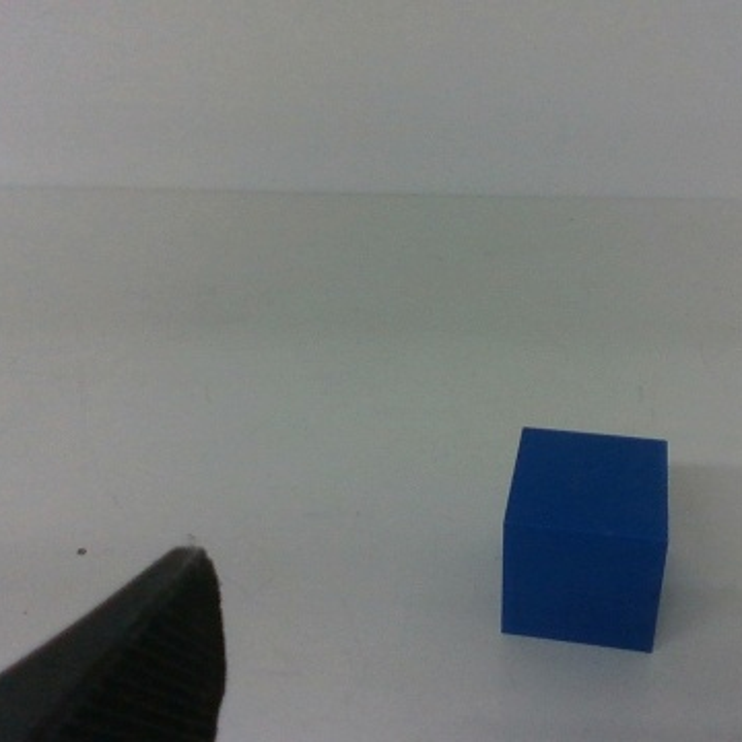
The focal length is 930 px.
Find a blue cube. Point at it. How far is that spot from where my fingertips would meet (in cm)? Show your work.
Where the fingertips would meet: at (508, 617), depth ≈ 11.9 cm
Blue cube: at (584, 538), depth ≈ 27.7 cm
Ahead = object depth − fingertip depth = 27.7 − 11.9 = 15.8 cm
Right of the fingertips ≈ 3.1 cm
Down from the fingertips ≈ 1.9 cm
Total distance = √(ahead² + right² + down²) = √(15.8² + 3.1² + 1.9²) = 16.2 cm
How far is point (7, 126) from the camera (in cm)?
63.3
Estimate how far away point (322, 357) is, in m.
0.46
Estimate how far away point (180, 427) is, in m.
0.41
